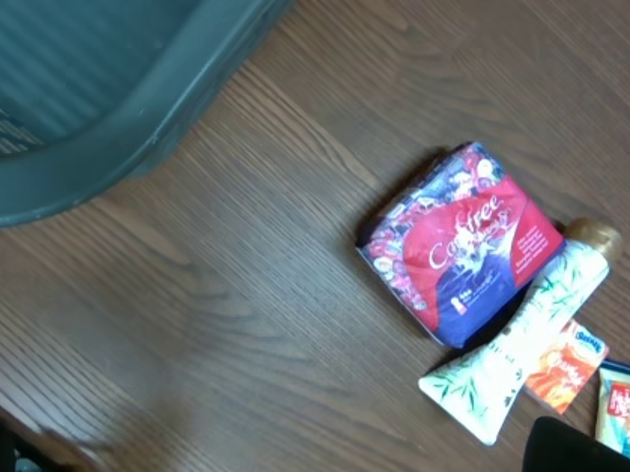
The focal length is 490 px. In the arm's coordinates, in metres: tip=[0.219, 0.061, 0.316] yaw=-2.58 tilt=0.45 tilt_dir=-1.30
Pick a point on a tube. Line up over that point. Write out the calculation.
Tube: pixel (474, 385)
Going straight down, the gripper lands at: (208, 301)
Error right in the picture ≈ 0.218 m
Error up in the picture ≈ -0.067 m
Picture right, in the arm's axes = (cos(yaw), sin(yaw)) = (cos(-2.58), sin(-2.58)) = (-0.846, -0.533)
Picture up, in the arm's axes = (-sin(yaw), cos(yaw)) = (0.533, -0.846)
Move = error right × picture right + error up × picture up = 0.218 × (-0.846, -0.533) + (-0.067) × (0.533, -0.846) = (-0.220, -0.060) m
New position = tip + move = (0.219, 0.061) + (-0.220, -0.060) = (-0.001, 0.001) m
Length of the move = √((-0.220)² + (-0.060)²) = 0.228 m
Lined up to begin with (within 0.02 m)? 0.228 ≥ 0.02, so no
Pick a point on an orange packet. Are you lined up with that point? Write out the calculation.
Orange packet: pixel (575, 355)
Going straight down, the gripper lands at: (208, 301)
Error right in the picture ≈ 0.319 m
Error up in the picture ≈ -0.046 m
Picture right, in the arm's axes = (cos(yaw), sin(yaw)) = (cos(-2.58), sin(-2.58)) = (-0.846, -0.533)
Picture up, in the arm's axes = (-sin(yaw), cos(yaw)) = (0.533, -0.846)
Move = error right × picture right + error up × picture up = 0.319 × (-0.846, -0.533) + (-0.046) × (0.533, -0.846) = (-0.294, -0.131) m
New position = tip + move = (0.219, 0.061) + (-0.294, -0.131) = (-0.075, -0.070) m
Length of the move = √((-0.294)² + (-0.131)²) = 0.322 m
Lined up (within 0.02 m)? 0.322 ≥ 0.02, so no
